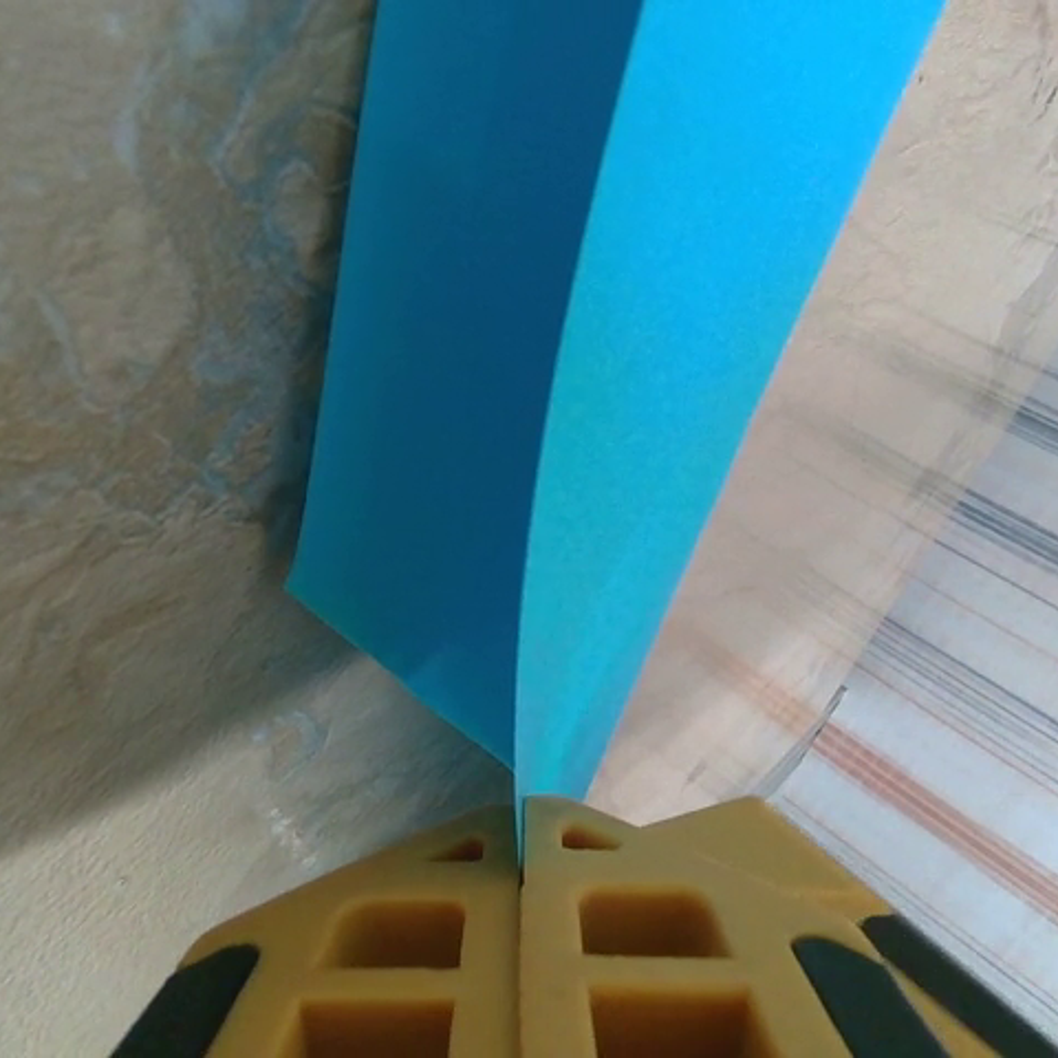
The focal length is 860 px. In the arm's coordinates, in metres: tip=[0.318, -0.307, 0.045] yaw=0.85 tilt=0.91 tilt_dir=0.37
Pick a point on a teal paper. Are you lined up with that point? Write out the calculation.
Teal paper: at (501, 364)
Spot straight below the gripper: (349, 694)
Offset right in the image ≈ 0.008 m
Offset up in the image ≈ 0.054 m
Image right, in the arm's axes = (cos(yaw), sin(yaw)) = (cos(0.85), sin(0.85)) = (0.660, 0.751)
Image up, in the arm's axes = (-sin(yaw), cos(yaw)) = (-0.751, 0.660)
Move = offset right × image right + offset up × image up = 0.008 × (0.660, 0.751) + 0.054 × (-0.751, 0.660) = (-0.035, 0.042) m
Target = tip + move = (0.318, -0.307) + (-0.035, 0.042) = (0.283, -0.265) m
Length of the move = √((-0.035)² + 0.042²) = 0.055 m
Lined up (within 0.02 m)? 0.055 ≥ 0.02, so no
